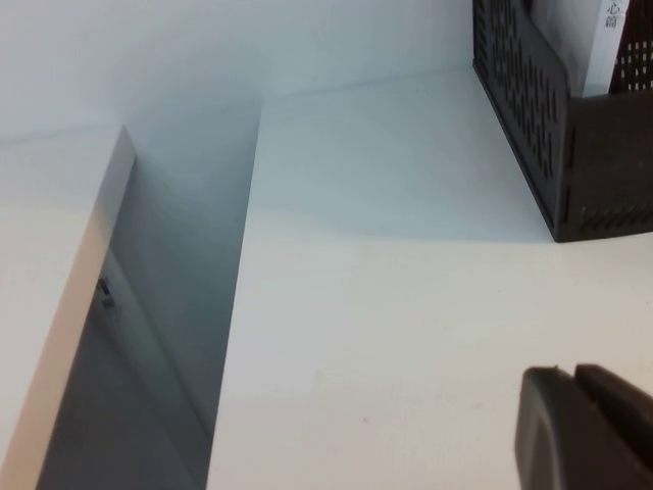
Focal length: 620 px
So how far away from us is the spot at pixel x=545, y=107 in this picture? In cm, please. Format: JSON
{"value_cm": 36.4}
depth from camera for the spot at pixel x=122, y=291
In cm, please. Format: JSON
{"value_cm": 63.7}
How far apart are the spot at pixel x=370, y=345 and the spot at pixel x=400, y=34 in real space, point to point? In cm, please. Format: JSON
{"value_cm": 31.3}
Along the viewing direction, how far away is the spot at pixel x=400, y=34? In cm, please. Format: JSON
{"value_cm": 52.9}
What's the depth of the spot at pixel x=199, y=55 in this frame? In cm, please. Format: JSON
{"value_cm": 51.3}
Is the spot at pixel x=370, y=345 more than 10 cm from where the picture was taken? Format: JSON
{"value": true}
